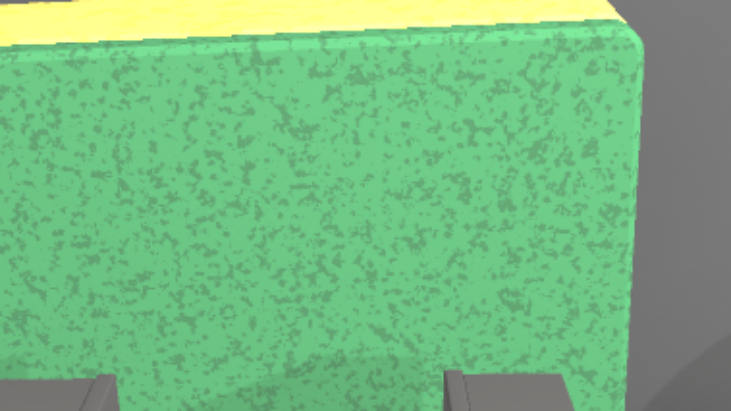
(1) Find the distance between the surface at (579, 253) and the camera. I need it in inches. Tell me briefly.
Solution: The surface at (579, 253) sits 5.2 inches from the camera.
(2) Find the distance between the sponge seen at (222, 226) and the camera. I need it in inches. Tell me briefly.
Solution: The sponge seen at (222, 226) sits 5.2 inches from the camera.
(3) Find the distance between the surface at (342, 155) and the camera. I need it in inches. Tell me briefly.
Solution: The surface at (342, 155) sits 5.0 inches from the camera.
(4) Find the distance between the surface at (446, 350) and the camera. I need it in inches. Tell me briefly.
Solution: The surface at (446, 350) sits 5.5 inches from the camera.
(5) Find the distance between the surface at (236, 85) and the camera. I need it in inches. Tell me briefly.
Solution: The surface at (236, 85) sits 4.9 inches from the camera.
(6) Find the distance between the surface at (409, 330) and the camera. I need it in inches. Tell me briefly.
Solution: The surface at (409, 330) sits 5.4 inches from the camera.
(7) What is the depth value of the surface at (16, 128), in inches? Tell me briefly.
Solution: The surface at (16, 128) lies at roughly 5.0 inches from the camera.
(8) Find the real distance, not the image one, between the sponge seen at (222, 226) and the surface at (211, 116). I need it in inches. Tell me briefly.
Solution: The sponge seen at (222, 226) and the surface at (211, 116) are 0.6 inches apart.
